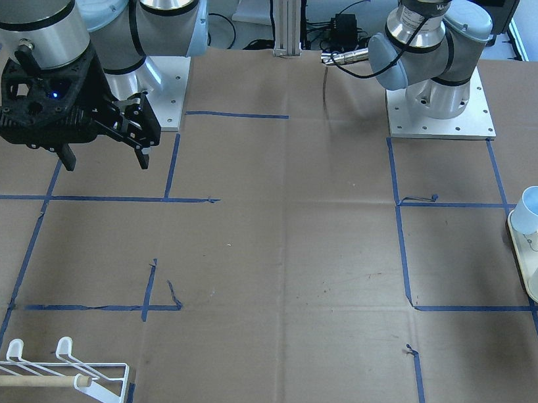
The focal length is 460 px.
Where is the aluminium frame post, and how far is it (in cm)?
(287, 12), 109.1 cm
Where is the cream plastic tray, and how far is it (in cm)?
(531, 249), 94.3 cm
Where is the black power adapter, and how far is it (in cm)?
(346, 31), 226.9 cm
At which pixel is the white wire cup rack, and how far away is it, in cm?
(18, 402), 74.7 cm
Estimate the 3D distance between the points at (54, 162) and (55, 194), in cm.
8.7
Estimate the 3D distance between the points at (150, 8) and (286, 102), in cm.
35.5
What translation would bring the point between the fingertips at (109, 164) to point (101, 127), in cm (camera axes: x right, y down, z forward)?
2.7, -2.9, -7.8
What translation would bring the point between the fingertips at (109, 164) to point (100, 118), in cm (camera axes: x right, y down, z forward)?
2.6, -3.9, -7.9
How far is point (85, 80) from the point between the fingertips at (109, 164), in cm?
15.5
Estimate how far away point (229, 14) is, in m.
2.32
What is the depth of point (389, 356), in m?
0.82
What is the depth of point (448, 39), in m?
0.92
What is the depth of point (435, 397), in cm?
78.6
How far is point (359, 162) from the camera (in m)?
1.03
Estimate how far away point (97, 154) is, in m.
1.01
